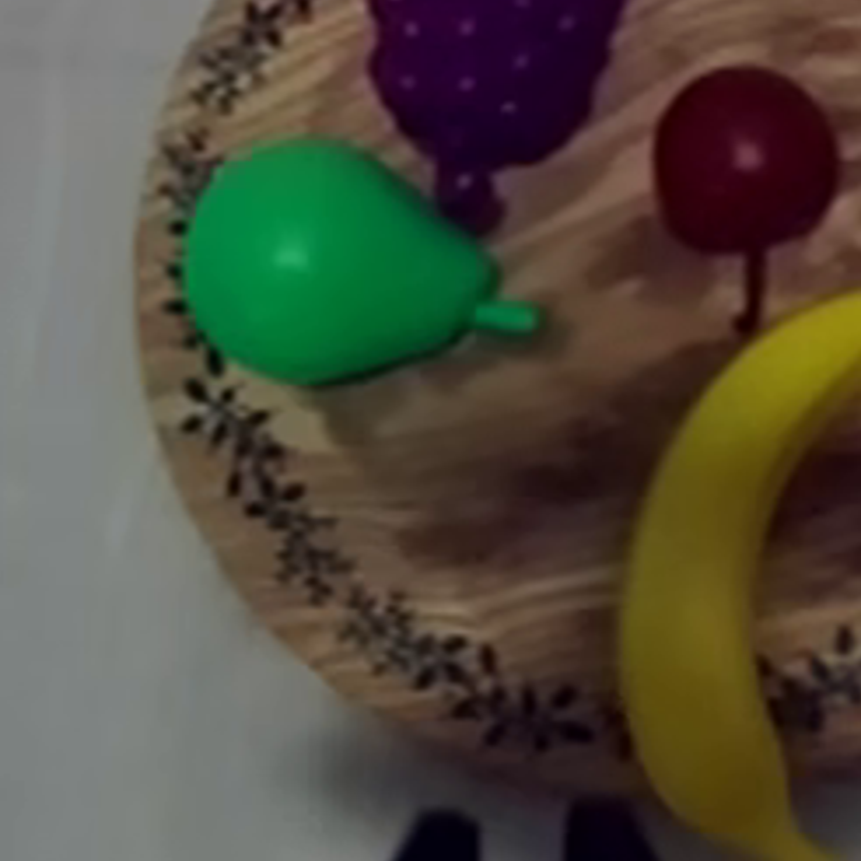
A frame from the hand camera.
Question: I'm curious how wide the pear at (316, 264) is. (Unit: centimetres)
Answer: 7.0

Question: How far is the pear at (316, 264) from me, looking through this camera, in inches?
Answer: 12.7

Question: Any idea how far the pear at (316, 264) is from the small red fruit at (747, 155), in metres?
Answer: 0.107

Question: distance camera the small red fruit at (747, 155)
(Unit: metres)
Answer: 0.312

